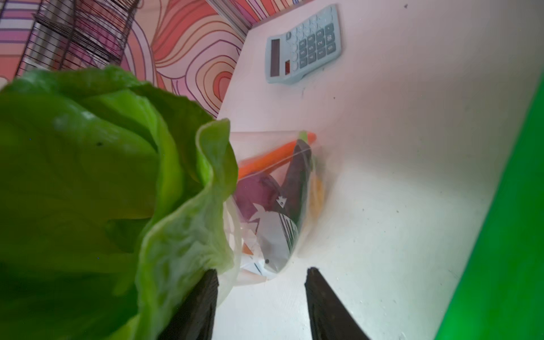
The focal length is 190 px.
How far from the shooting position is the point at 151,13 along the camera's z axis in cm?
48.8

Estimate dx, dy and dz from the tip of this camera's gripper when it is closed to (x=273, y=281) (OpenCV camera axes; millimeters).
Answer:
(22, 119, 210)

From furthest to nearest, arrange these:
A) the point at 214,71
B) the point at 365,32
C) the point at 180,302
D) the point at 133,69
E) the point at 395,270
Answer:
the point at 214,71 → the point at 133,69 → the point at 365,32 → the point at 395,270 → the point at 180,302

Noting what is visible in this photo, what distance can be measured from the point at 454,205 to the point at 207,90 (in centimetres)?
63.0

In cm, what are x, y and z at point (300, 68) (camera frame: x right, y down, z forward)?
(7.4, -17.7, 35.7)

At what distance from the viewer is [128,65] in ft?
1.587

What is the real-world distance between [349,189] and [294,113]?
0.175 metres

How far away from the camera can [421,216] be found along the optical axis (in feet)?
0.658

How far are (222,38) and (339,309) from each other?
0.717 metres

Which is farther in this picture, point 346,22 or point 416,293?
point 346,22

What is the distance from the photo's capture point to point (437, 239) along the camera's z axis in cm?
18.8

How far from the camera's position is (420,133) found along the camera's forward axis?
8.62 inches

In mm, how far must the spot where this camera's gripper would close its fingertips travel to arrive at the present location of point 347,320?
44

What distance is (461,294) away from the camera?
168mm

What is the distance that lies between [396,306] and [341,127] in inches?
8.44

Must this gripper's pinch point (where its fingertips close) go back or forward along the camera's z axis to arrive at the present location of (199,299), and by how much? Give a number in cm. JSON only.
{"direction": "back", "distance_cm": 2.3}

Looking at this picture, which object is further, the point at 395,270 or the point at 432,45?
the point at 432,45

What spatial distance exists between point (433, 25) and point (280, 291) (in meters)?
0.397

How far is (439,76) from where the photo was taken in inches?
8.70

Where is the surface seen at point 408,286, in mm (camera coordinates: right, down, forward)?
(151, 113, 193)

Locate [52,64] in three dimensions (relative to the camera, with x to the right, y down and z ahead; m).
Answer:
(-0.425, -0.200, 0.387)

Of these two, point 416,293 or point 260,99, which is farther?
point 260,99

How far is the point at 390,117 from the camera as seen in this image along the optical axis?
24.6 cm

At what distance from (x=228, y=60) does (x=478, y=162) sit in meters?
0.653

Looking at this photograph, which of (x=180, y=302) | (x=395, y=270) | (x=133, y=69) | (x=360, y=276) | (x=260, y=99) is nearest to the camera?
(x=180, y=302)

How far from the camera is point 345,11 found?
34.5 cm

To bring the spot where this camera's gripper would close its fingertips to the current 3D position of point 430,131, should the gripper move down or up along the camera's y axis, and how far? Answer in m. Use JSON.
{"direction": "up", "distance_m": 0.090}
